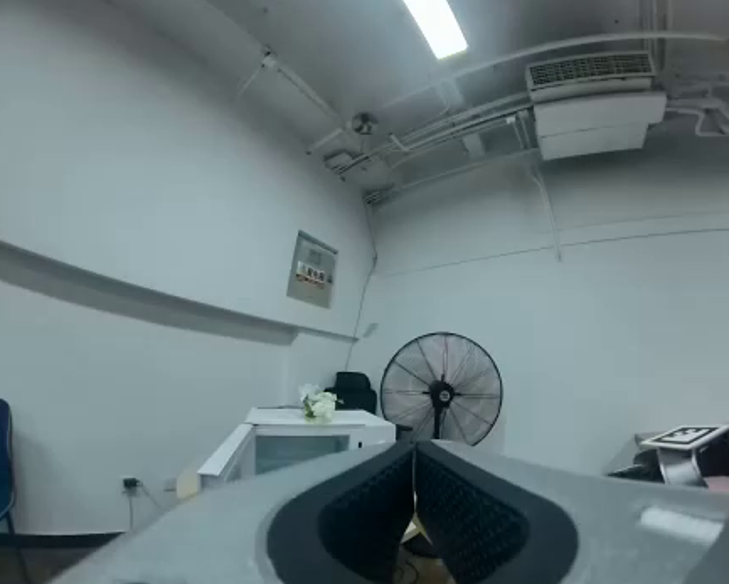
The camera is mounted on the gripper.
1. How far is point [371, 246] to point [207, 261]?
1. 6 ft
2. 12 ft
1
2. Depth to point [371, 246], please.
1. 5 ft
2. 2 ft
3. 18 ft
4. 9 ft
4
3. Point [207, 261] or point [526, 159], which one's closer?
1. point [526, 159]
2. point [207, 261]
2
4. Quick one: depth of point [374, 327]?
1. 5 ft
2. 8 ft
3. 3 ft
2
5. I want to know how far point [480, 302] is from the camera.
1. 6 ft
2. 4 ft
1
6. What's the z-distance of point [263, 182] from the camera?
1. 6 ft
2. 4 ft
1
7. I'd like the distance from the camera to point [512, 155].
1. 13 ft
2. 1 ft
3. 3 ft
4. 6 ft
4
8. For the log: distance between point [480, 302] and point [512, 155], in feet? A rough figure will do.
5 ft
